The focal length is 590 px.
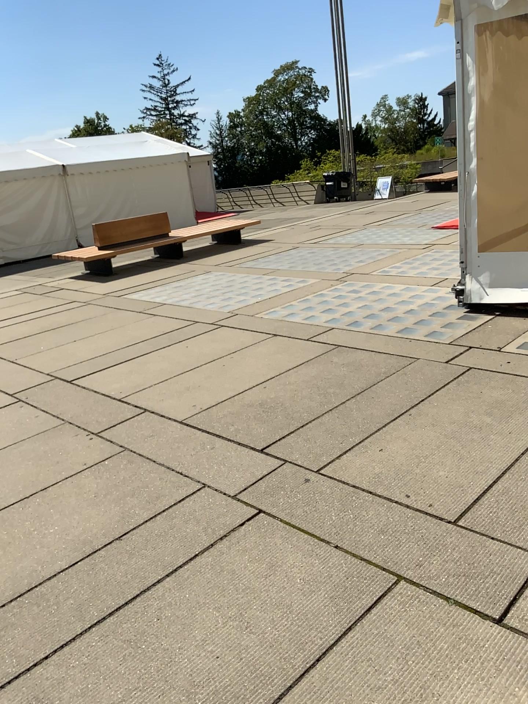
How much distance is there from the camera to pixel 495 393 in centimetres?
361

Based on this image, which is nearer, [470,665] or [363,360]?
[470,665]

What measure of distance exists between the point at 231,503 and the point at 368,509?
651mm

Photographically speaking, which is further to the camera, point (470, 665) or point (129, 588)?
point (129, 588)

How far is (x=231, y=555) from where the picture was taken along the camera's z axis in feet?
8.01

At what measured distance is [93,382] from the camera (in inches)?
187

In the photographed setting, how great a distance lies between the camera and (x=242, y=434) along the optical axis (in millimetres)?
3482

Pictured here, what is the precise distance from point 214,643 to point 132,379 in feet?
9.67

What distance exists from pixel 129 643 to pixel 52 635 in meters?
0.31

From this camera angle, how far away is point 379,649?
1.89m

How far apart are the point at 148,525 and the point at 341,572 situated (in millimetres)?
945

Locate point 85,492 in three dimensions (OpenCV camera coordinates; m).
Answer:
(-0.93, 0.77, 3.07)

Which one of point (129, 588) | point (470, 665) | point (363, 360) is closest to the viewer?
point (470, 665)

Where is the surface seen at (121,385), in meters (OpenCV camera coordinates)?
(-1.11, 0.32, 4.61)

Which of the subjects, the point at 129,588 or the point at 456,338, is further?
the point at 456,338

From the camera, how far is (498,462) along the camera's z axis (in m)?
2.85

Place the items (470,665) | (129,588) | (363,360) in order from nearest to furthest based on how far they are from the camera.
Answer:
(470,665), (129,588), (363,360)

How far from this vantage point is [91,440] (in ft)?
12.2

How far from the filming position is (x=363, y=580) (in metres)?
2.20

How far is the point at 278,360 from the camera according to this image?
472 centimetres

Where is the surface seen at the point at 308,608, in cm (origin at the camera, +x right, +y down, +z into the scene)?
(16, 94, 210)

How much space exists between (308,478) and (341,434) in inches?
19.2

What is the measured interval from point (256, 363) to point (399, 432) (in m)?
1.68
